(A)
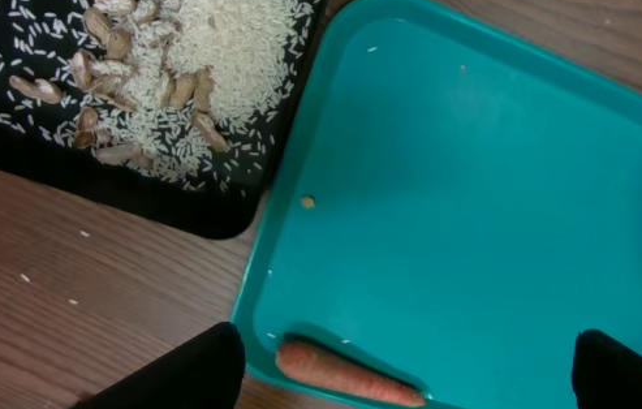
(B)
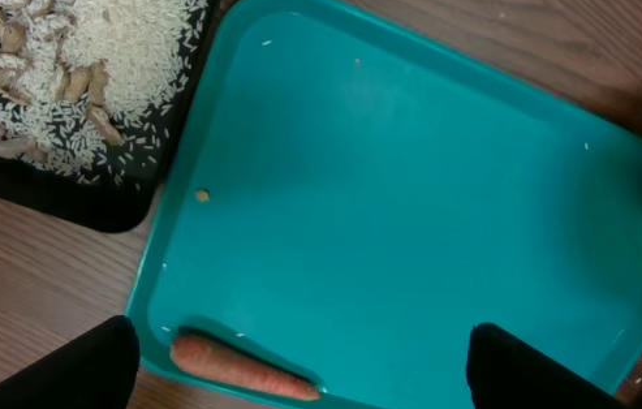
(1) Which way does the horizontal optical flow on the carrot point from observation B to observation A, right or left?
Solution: Right.
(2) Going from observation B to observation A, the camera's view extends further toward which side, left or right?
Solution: Left.
